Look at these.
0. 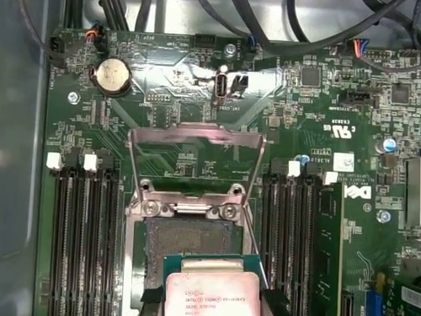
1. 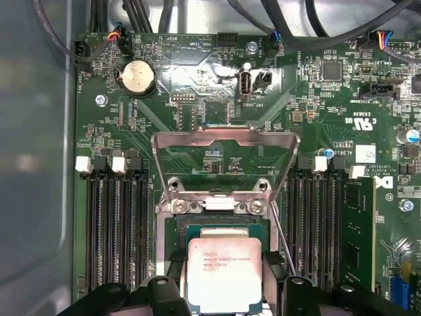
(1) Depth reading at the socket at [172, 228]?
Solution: Around 16.3 centimeters
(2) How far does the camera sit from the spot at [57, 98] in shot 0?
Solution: Around 20.3 centimeters
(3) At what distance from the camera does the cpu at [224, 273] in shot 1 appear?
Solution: Around 14.6 centimeters
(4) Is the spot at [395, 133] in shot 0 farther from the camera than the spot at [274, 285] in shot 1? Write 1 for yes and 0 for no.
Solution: 1
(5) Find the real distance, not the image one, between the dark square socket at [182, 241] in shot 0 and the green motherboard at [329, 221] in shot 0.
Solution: Around 8.5 centimeters
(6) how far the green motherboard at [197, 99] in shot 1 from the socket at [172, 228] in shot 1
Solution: Around 8.3 centimeters
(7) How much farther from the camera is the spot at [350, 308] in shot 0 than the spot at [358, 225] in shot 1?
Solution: 5.2 centimeters
